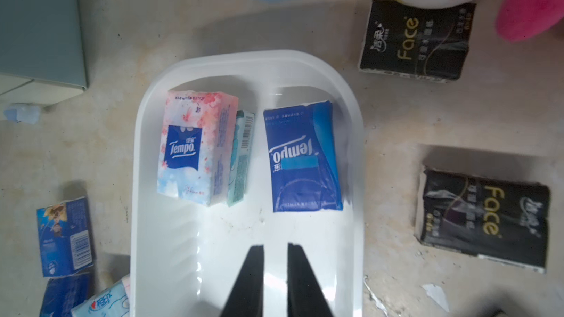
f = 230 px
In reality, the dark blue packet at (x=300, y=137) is 4.6 cm wide.
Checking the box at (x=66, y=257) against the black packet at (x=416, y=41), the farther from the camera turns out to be the box.
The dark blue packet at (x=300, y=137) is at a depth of 16.8 cm.
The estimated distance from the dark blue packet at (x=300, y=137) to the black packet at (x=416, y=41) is 9.7 cm.
